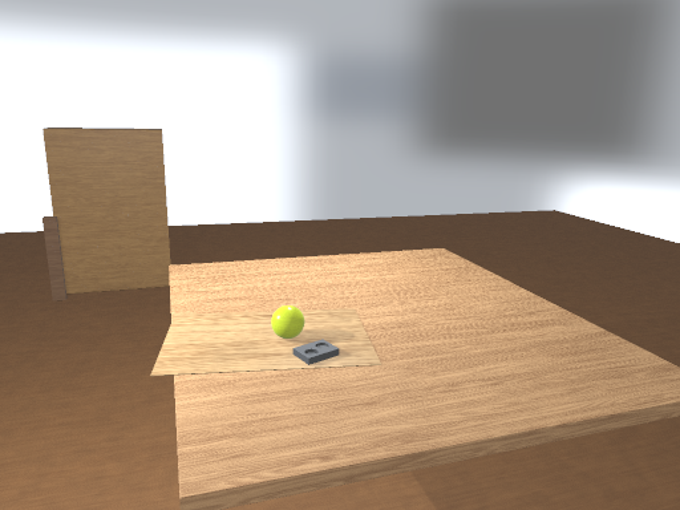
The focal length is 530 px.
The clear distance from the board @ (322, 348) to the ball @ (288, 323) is 4.0 centimeters.
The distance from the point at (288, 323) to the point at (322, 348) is 8.6 centimeters.
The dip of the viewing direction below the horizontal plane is 15°.
